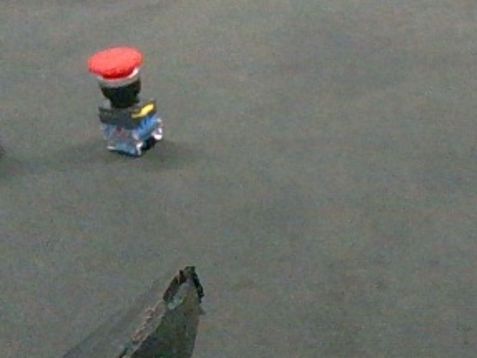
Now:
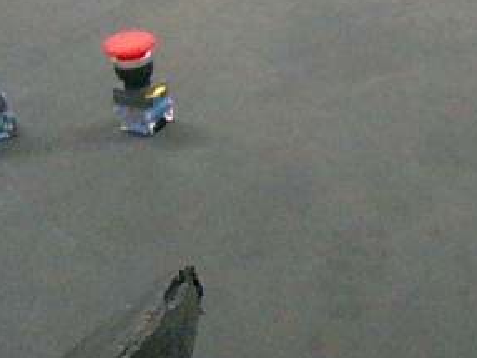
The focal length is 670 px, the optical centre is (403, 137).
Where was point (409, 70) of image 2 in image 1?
[407, 85]
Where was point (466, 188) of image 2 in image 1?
[466, 213]
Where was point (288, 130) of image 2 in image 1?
[281, 150]
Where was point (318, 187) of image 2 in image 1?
[311, 211]
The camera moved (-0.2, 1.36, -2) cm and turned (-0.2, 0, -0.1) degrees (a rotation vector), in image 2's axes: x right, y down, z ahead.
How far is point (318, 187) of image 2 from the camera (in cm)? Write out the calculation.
In image 1: (311, 211)
Lens distortion: small
Corrected for the turn = (311, 211) rotated by (0.2, 0, 0.1) degrees = (311, 208)
Disparity in y = 208 - 187 = 21 px
Pixels from centre = 208 - 137 = 71 px
Depth = (focal length * move down - pixels from centre * move ahead) / disparity = (670 * 1.36 - 71 * (-2)) / 21 = (911.2 - (-142)) / 21 = 1053.2 / 21 = 50.2 cm
